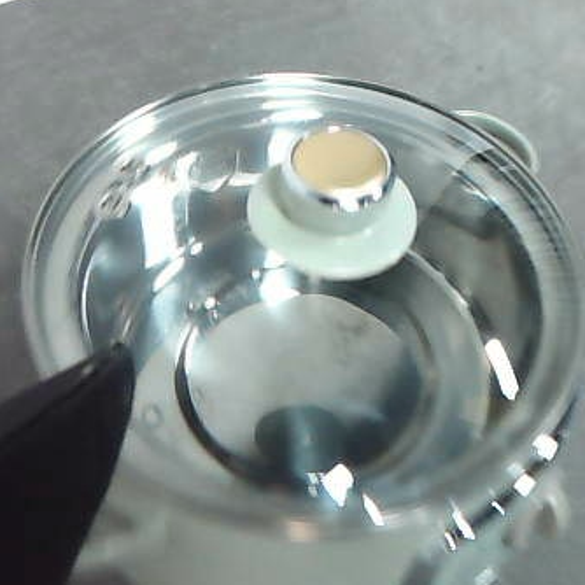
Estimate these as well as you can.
- Q: lateral offset of the knob at pixel x=331, y=202 from the end effector's fingertips. Give it in inches. A rough figure will do.
= left 1
- The lid at pixel x=163, y=239 on the left side of the tool?
= yes
- How much farther forward along the gripper's pointing direction is the knob at pixel x=331, y=202 than the fingertips in inches? A rough figure will do.
= 7
- Along the line the hand is pointing, how far ahead of the fingertips does the lid at pixel x=163, y=239 lie in inches? A rough figure will do.
= 10
